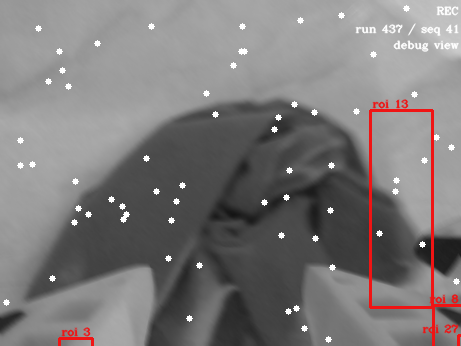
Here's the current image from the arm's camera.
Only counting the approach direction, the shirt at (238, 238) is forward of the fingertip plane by 87 mm.
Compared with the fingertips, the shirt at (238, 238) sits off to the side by 7 mm right.
